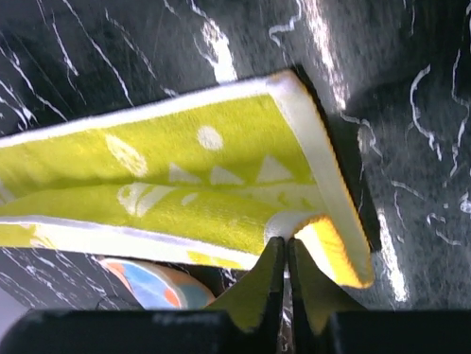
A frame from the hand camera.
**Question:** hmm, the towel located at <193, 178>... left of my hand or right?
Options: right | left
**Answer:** left

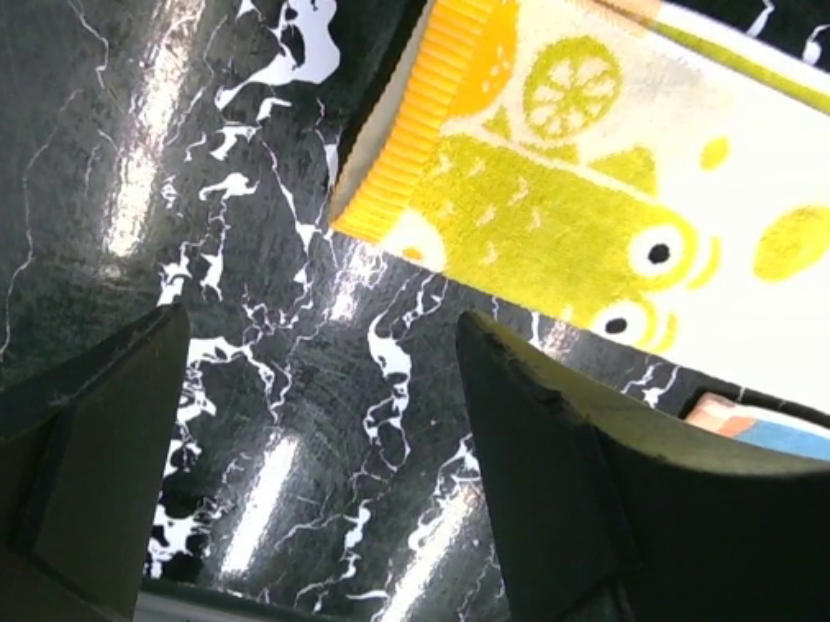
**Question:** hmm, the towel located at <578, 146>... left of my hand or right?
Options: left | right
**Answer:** right

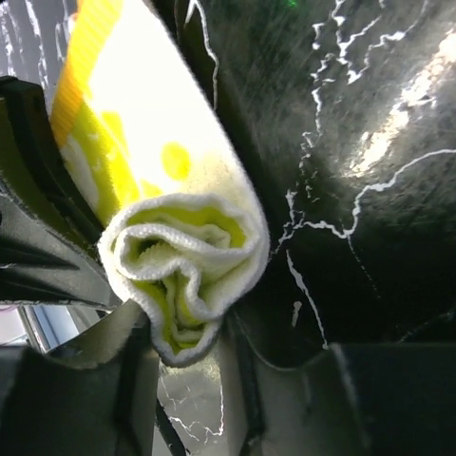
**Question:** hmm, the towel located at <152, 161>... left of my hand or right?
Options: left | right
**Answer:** left

